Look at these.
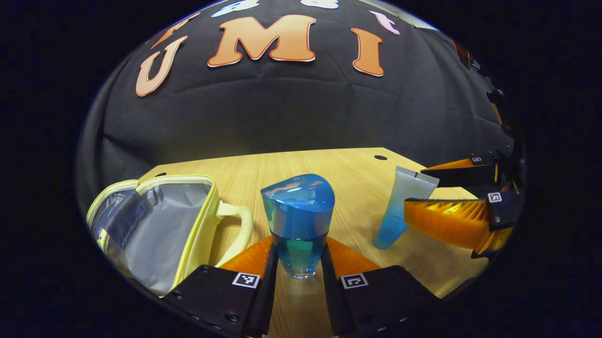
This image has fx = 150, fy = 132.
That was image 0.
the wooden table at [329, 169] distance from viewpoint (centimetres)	45.3
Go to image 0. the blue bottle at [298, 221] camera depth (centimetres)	8.6
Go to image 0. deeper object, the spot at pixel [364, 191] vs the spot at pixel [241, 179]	spot at pixel [241, 179]
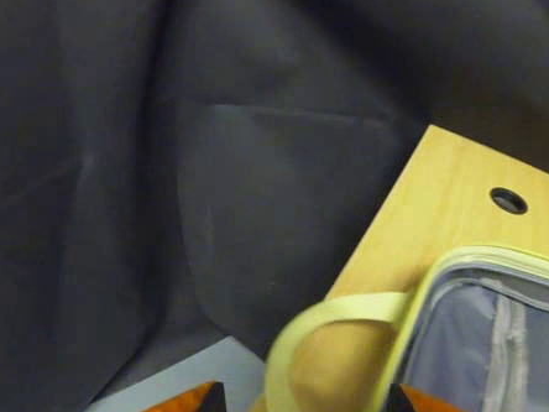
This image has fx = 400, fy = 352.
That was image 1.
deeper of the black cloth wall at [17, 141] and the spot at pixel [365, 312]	black cloth wall at [17, 141]
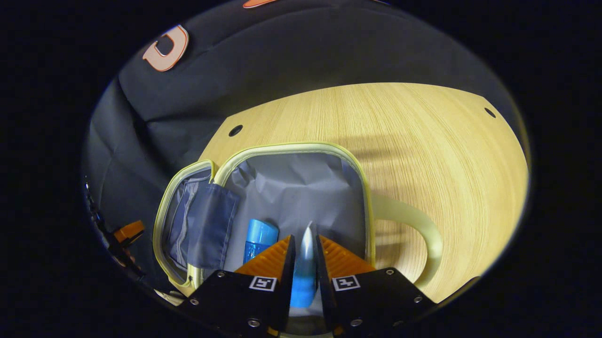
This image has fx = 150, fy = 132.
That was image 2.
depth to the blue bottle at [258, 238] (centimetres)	16.3
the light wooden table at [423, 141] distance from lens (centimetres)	19.3
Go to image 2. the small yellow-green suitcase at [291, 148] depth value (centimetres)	17.9
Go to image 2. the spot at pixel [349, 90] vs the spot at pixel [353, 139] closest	spot at pixel [353, 139]
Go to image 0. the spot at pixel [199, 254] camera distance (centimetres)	12.7
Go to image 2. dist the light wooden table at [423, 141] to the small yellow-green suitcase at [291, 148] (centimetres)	22.5
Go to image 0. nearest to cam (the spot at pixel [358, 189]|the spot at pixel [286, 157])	spot at pixel [358, 189]
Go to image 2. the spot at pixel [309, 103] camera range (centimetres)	34.3
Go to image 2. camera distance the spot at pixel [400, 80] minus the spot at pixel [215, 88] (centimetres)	-5.7
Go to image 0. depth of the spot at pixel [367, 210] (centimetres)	27.1
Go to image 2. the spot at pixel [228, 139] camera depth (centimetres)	39.7
